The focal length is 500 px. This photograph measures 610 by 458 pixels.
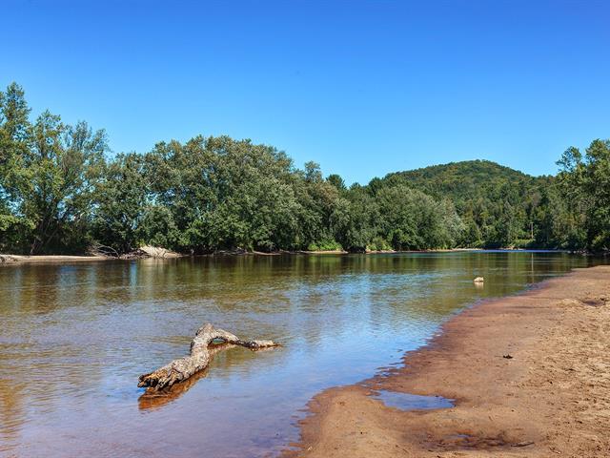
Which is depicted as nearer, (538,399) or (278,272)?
(538,399)

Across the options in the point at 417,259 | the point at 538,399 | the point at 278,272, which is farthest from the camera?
the point at 417,259

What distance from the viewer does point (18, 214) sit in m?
59.8

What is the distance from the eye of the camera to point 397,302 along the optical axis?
23.9 metres

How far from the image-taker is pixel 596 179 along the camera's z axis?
75.4 m

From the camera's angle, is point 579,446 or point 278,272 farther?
point 278,272

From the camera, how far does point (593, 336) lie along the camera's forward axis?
46.1ft

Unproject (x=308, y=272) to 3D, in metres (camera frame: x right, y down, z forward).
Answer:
(0.30, 3.88, 44.69)

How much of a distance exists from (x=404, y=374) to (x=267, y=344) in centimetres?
442

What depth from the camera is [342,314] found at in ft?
66.9

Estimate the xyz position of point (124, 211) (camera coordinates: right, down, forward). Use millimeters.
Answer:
(-26517, -2589, 73250)

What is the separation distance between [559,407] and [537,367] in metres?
2.85

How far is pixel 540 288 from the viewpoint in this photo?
29.5m

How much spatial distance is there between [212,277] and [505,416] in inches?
1273

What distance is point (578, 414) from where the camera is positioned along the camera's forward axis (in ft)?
25.9

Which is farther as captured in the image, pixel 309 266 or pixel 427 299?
pixel 309 266

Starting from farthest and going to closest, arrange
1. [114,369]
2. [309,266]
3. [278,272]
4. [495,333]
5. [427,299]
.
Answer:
[309,266], [278,272], [427,299], [495,333], [114,369]

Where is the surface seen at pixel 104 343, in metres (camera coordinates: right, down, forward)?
(-5.92, 3.39, 14.72)

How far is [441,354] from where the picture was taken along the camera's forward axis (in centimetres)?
1321

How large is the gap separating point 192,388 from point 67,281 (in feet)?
89.5

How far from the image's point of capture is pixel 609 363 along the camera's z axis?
10.9 m

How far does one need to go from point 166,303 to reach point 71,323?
578cm

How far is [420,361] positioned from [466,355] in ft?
4.45
